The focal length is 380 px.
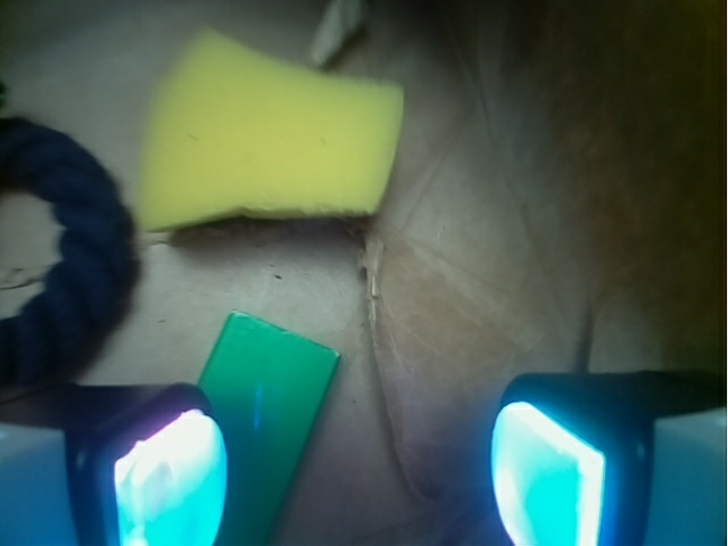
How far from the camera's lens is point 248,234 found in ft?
0.34

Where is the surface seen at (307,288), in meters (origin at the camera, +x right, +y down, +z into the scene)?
(-0.011, 0.003, 0.105)

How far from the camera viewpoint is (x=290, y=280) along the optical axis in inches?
4.13

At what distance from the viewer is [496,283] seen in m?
0.11

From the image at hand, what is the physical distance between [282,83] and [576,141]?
0.273 feet

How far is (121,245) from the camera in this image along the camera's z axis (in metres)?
0.09

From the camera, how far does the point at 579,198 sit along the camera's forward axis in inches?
4.11

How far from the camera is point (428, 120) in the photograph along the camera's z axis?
113 millimetres

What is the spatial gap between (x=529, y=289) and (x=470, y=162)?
42mm

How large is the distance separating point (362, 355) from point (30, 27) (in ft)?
0.48

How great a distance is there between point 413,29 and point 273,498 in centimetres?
13.6

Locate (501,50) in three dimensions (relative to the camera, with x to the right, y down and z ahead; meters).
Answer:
(0.047, -0.068, 0.108)

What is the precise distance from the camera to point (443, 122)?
114mm

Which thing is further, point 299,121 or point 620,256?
point 620,256

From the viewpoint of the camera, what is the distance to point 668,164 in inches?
3.15

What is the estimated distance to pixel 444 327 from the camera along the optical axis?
103 mm

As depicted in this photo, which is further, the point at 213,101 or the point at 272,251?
the point at 272,251

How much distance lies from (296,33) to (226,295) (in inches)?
3.33

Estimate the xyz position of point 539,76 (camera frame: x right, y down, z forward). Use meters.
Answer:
(0.057, -0.059, 0.105)

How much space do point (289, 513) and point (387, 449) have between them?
0.03 metres

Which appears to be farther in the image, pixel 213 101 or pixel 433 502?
pixel 433 502
